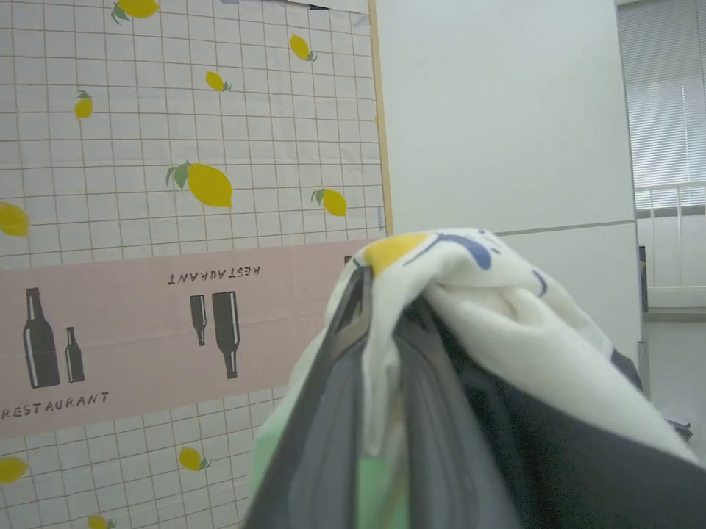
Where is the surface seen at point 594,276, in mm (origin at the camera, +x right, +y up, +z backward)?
(919, -46, -1318)

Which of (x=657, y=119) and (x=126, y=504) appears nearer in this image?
(x=126, y=504)

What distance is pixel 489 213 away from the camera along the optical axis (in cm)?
114.3

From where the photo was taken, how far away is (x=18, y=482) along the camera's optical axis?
0.661 meters

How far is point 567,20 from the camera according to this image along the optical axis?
3.927 feet

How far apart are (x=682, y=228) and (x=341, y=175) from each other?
2.830 metres

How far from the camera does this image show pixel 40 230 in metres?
0.662

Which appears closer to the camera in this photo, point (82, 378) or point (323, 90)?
point (82, 378)

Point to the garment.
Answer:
(488,308)

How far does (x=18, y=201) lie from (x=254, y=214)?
0.415 m

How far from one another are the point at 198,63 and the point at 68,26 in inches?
9.21

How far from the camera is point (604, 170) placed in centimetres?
129.0

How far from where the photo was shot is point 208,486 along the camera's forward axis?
0.765 m

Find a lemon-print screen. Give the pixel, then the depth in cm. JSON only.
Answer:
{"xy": [119, 146], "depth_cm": 69.4}

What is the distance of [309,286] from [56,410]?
1.733 ft

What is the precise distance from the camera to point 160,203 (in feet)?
2.365

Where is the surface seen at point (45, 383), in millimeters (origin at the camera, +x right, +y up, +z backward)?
(-569, -220, -670)

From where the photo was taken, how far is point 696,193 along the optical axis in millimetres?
2316

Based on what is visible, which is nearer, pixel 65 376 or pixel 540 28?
pixel 65 376
